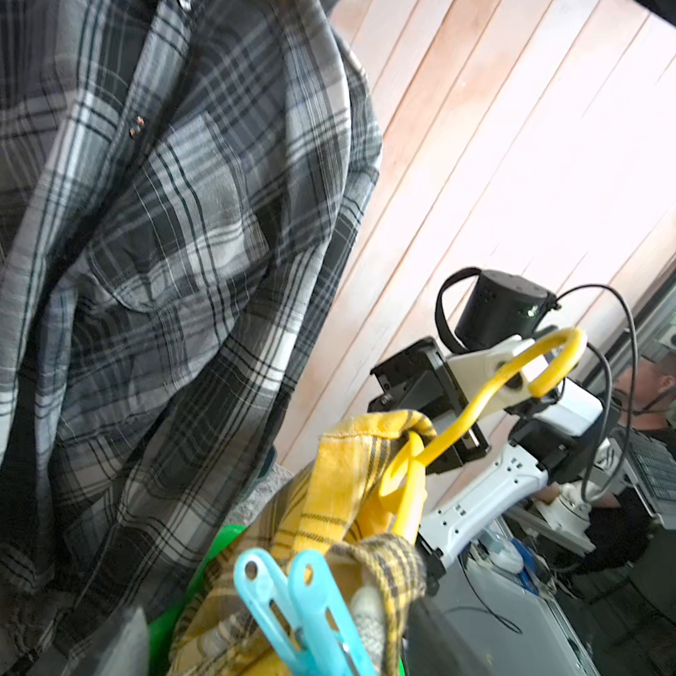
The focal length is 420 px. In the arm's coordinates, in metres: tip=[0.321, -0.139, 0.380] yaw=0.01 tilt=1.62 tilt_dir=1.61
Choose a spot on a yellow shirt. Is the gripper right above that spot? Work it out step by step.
Yellow shirt: at (345, 467)
Spot straight below the gripper: below the image
Error right in the image ≈ 0.062 m
Error up in the image ≈ 0.143 m
Image right, in the arm's axes = (cos(yaw), sin(yaw)) = (cos(0.01), sin(0.01)) = (1.000, 0.010)
Image up, in the arm's axes = (-sin(yaw), cos(yaw)) = (-0.010, 1.000)
Move = error right × image right + error up × image up = 0.062 × (1.000, 0.010) + 0.143 × (-0.010, 1.000) = (0.061, 0.144) m
Target = tip + move = (0.321, -0.139) + (0.061, 0.144) = (0.382, 0.005) m
Length of the move = √(0.061² + 0.144²) = 0.156 m
Lined up (within 0.02 m)? 0.156 ≥ 0.02, so no
